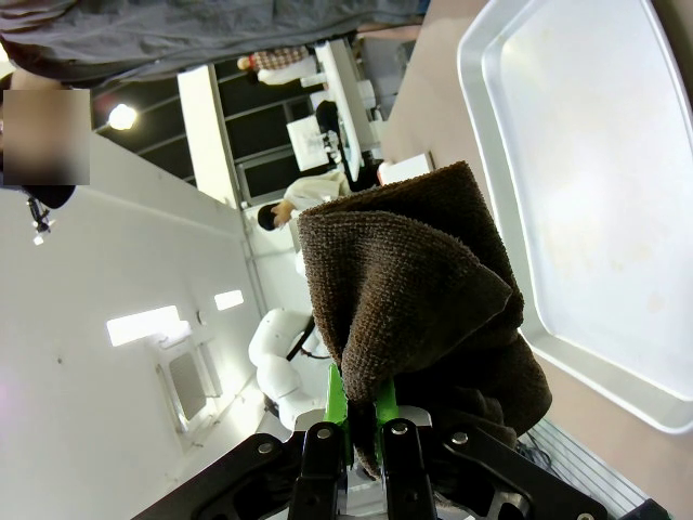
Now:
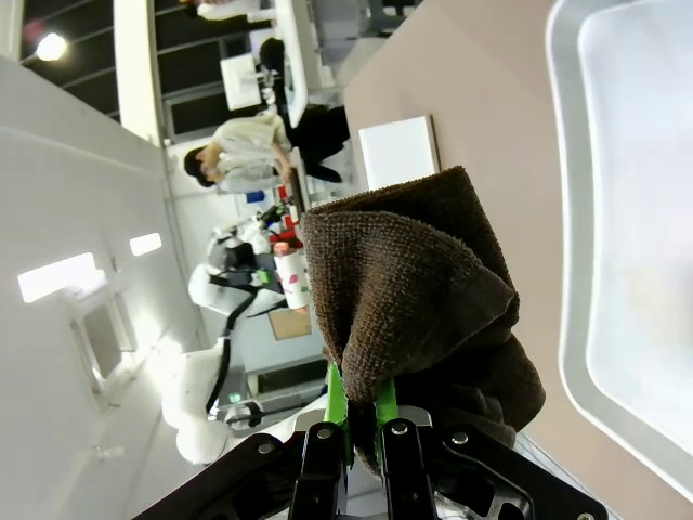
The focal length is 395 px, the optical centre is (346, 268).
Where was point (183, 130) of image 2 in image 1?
[258, 193]
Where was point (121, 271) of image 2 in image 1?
[206, 323]
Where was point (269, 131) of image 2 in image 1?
[334, 187]
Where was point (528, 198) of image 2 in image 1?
[485, 197]
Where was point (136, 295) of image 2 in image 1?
[221, 346]
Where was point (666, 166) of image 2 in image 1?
[536, 143]
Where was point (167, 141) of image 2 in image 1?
[244, 204]
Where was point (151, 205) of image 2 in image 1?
[231, 263]
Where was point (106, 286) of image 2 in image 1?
[191, 336]
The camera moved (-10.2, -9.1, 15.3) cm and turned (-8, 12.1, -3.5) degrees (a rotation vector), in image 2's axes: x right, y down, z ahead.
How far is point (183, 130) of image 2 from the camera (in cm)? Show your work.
Same point in image 1: (258, 193)
Lens distortion: too large to triangulate
Estimated depth ≈ 594.0 cm
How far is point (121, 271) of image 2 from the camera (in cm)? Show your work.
Same point in image 1: (206, 323)
Lens distortion: too large to triangulate
Estimated depth ≈ 345.8 cm
